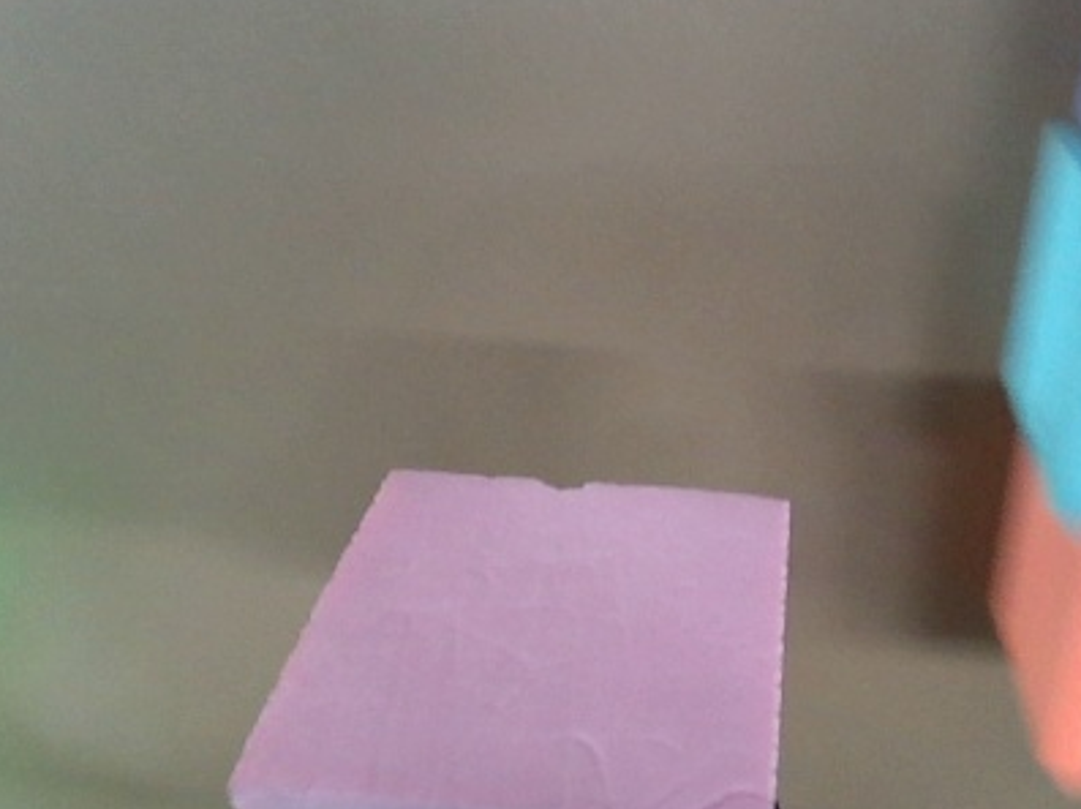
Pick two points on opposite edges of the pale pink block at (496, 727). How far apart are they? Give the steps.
Physical span ~ 5.9 cm
Edge pixels: (271, 702), (774, 758)
Apparent span = sqrt((774 - 271)**2 + (758 - 702)**2) = 506 px
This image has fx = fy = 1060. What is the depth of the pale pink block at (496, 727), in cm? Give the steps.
Depth = focal length * physical span / apparent span = 1060 * 5.9 / 506 = 12.4 cm
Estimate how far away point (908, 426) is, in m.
0.255
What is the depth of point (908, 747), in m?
0.313
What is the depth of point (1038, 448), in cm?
21.8
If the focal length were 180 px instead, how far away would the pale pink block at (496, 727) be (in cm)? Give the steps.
Depth = focal length * physical span / apparent span = 180 * 5.9 / 506 = 2.1 cm
